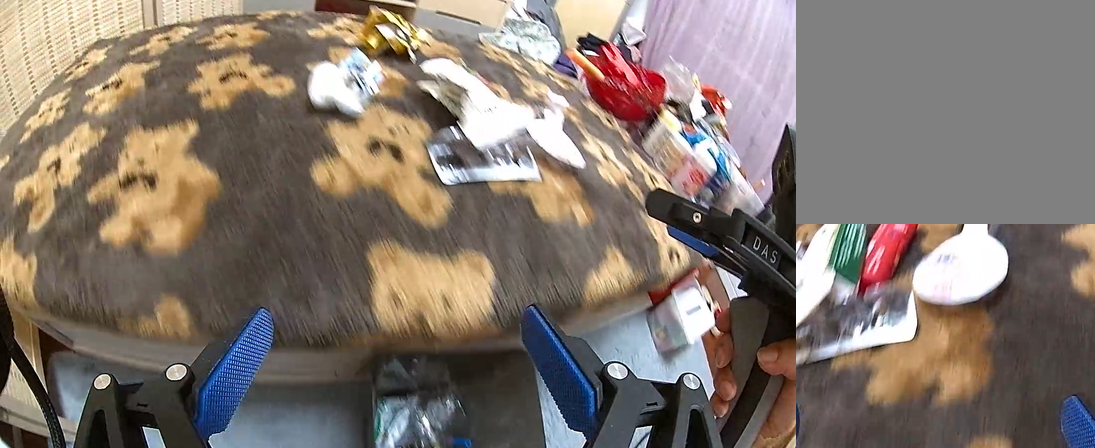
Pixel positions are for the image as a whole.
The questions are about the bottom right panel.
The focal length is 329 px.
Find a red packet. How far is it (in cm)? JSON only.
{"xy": [889, 248], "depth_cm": 27.6}
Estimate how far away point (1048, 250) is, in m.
0.240
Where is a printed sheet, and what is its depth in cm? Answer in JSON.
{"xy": [857, 331], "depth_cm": 24.0}
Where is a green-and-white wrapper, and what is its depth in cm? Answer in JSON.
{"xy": [833, 262], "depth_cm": 23.3}
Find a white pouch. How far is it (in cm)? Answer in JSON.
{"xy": [963, 273], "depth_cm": 22.4}
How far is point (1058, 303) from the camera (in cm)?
20.4
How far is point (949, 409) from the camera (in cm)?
18.1
